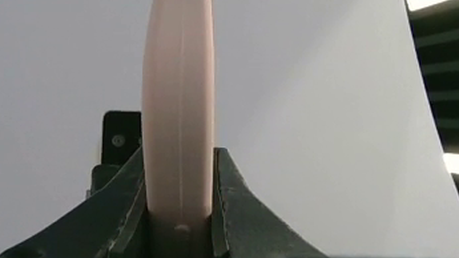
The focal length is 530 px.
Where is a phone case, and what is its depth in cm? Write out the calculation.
Location: (181, 76)
Edge pixels: (146, 177), (212, 177)
Apparent span = 212 - 146 = 66 px
True span ≈ 1.1 cm
Depth = focal length · true span / apparent span = 530 · 1.1 / 66 = 8.8 cm
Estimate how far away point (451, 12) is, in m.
2.638
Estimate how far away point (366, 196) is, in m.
0.923
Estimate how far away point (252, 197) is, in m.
0.102
